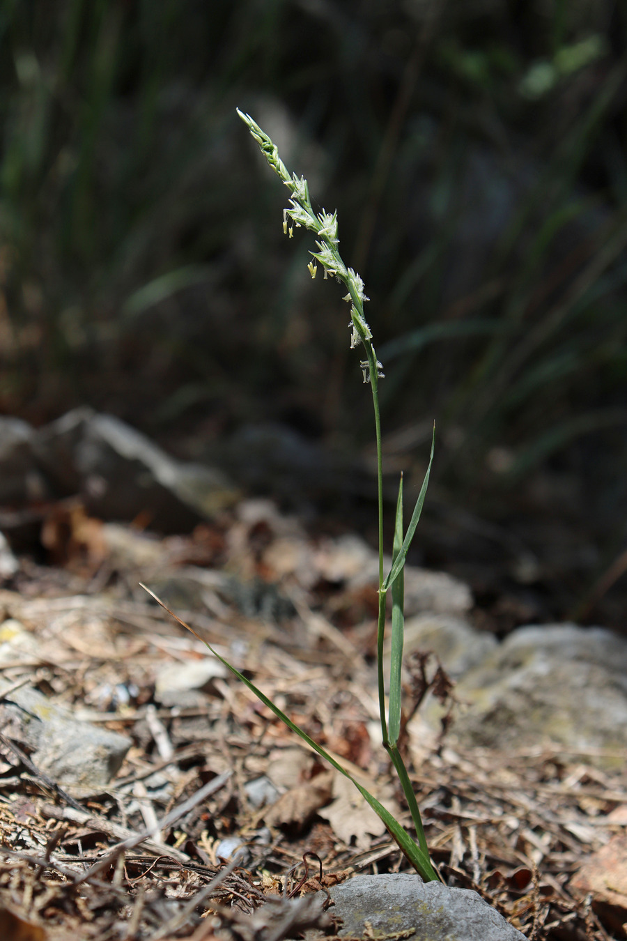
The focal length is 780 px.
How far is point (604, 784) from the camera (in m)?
0.334
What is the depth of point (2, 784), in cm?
25.7
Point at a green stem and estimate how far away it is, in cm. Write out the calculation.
Location: (381, 535)
Opposite edges: (366, 341), (384, 744)
Size in pixels = sqrt((384 - 366)**2 + (744 - 341)**2) = 403 px
Real size ~ 11.3 cm
Depth = focal length * real size / size in pixels = 780 * 11.3 / 403 = 21.9 cm
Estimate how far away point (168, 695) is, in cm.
33.6
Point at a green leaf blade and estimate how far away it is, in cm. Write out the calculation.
Location: (396, 629)
Opposite edges: (394, 744), (401, 477)
Size in pixels = sqrt((401 - 394)**2 + (744 - 477)**2) = 267 px
Real size ~ 8.0 cm
Depth = focal length * real size / size in pixels = 780 * 8.0 / 267 = 23.4 cm
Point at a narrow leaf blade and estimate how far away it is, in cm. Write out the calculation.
Location: (368, 796)
Opposite edges: (142, 585), (438, 878)
Size in pixels = sqrt((438 - 142)**2 + (878 - 585)**2) = 416 px
Real size ~ 12.3 cm
Depth = focal length * real size / size in pixels = 780 * 12.3 / 416 = 23.1 cm
